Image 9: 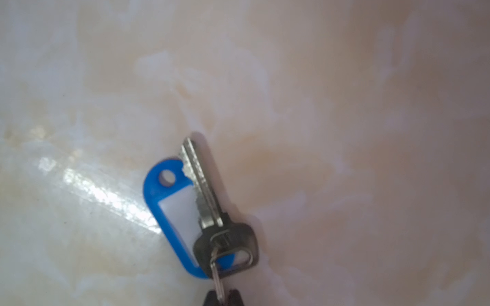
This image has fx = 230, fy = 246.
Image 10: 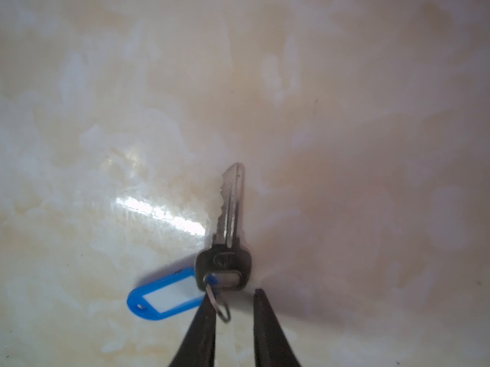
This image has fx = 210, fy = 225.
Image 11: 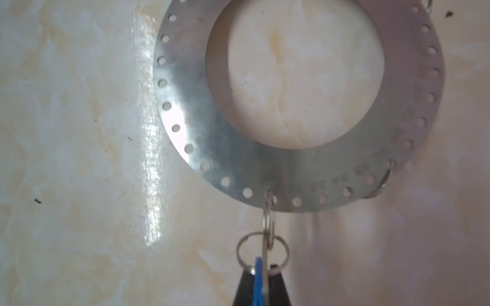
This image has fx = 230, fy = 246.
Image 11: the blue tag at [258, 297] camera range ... 7.5 cm.
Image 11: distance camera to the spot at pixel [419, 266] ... 13.1 cm.
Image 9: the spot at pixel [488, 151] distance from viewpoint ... 9.4 cm.
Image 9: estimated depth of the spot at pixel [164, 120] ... 8.0 cm.
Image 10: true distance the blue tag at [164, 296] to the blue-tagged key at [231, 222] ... 5.3 cm.
